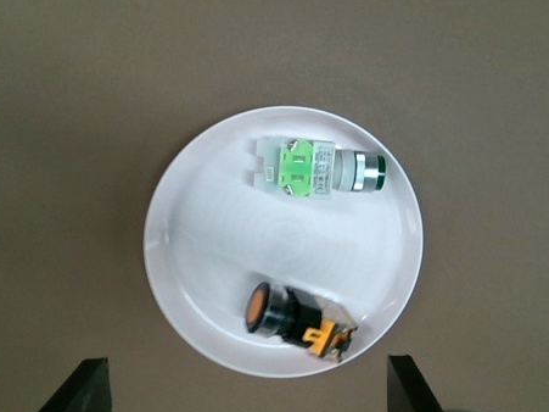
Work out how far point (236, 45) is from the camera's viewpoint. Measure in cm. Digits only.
30.6
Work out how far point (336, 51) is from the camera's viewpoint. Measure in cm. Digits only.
31.0
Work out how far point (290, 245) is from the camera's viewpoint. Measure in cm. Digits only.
33.1
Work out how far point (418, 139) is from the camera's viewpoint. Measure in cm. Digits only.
32.4
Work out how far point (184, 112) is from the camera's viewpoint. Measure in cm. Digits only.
31.2
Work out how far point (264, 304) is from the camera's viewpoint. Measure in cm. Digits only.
30.1
